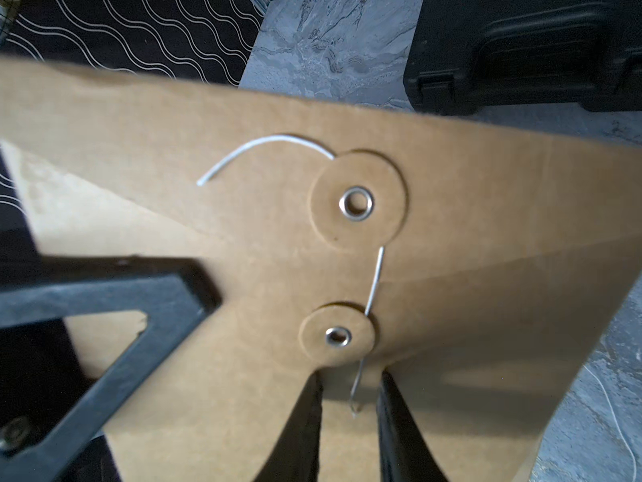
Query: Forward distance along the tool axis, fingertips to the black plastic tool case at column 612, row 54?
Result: Approx. 171 millimeters
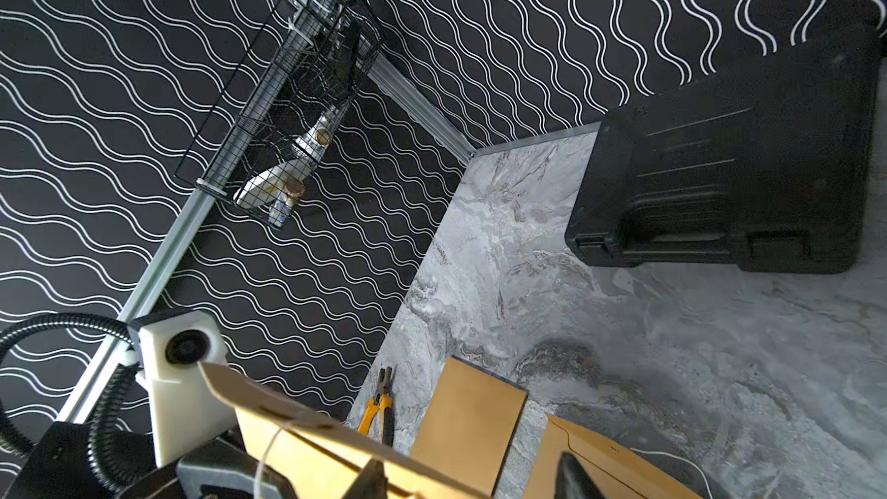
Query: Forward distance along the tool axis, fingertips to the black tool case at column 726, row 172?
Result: Approx. 250 millimeters
